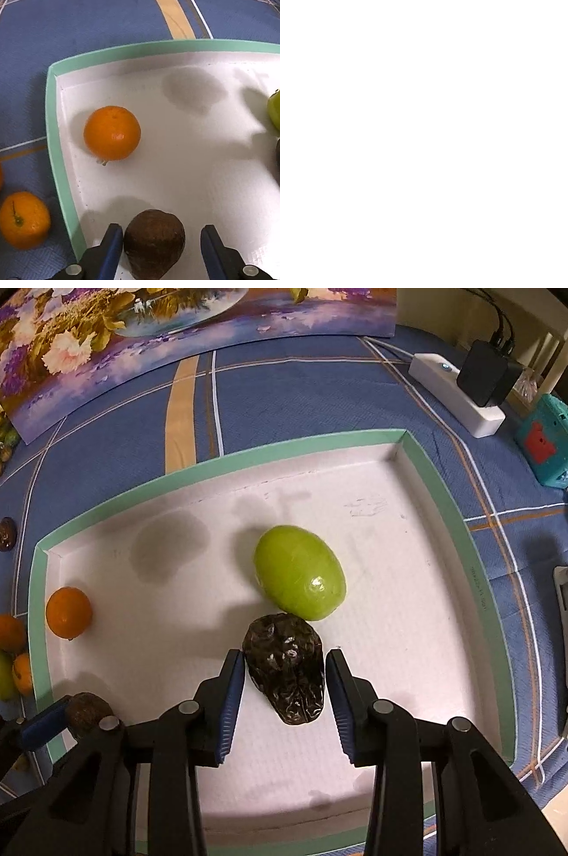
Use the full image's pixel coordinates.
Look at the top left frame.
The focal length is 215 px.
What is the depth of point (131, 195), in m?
0.138
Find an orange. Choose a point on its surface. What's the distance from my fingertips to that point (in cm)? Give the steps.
Where the fingertips would meet: at (158, 228), depth ≈ 13.1 cm
Orange: at (112, 132), depth ≈ 11.7 cm
Forward = object depth - fingertip depth = 11.7 - 13.1 = -1.4 cm
Right of the fingertips ≈ -2.6 cm
Down from the fingertips ≈ -5.7 cm
Straight-line distance = √(forward² + right² + down²) = √((-1.4)² + (-2.6)² + (-5.7)²) = 6.4 cm
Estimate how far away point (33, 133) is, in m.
0.137
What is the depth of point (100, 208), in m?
0.133
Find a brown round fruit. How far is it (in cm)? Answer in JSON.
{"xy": [154, 246], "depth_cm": 10.5}
